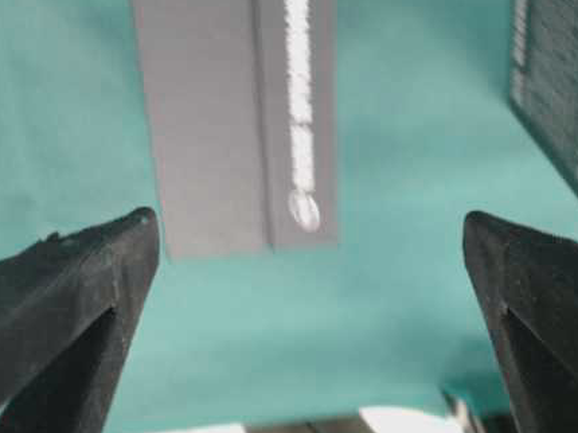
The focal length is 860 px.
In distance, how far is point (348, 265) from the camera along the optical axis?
384 mm

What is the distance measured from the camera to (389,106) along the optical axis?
34.4cm

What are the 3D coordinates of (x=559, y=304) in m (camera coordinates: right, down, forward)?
(0.037, 0.012, 0.118)

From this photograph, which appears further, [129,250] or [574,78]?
[574,78]

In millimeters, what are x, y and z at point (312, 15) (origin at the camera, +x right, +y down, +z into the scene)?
(6, -53, 223)

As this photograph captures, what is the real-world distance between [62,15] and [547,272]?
0.760 feet

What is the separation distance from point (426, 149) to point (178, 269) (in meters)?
0.12

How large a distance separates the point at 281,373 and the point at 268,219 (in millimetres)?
175

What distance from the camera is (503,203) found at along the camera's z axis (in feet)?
1.24

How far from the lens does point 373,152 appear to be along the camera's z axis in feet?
1.16

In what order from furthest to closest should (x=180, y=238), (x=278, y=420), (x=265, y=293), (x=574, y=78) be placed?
(x=278, y=420)
(x=265, y=293)
(x=574, y=78)
(x=180, y=238)

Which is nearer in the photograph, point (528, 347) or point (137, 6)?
point (528, 347)

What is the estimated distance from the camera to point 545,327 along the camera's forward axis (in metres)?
0.12

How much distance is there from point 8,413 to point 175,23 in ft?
0.40

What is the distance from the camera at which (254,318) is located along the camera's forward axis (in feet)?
1.29

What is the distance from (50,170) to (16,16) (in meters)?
0.06

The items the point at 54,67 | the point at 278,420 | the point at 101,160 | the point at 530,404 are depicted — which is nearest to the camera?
the point at 530,404

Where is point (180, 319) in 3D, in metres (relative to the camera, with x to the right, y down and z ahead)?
(-0.049, 0.046, 0.389)

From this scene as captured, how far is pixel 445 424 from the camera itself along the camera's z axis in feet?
1.47

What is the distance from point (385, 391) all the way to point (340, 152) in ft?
0.46

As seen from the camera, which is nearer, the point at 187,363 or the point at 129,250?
the point at 129,250

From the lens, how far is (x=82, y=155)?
33.7 centimetres

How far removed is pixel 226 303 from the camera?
0.39 m
